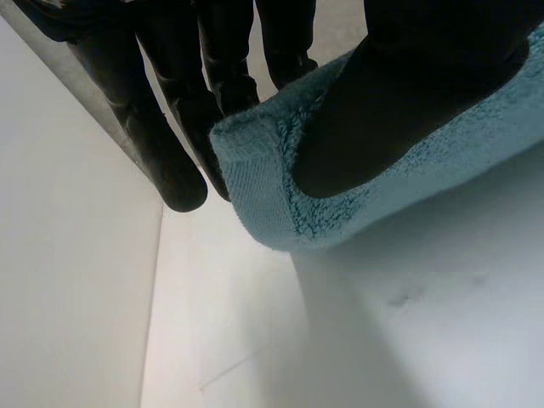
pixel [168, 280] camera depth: 473 millimetres
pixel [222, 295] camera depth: 371 millimetres
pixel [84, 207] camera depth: 457 millimetres
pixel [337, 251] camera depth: 312 millimetres
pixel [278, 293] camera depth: 317 millimetres
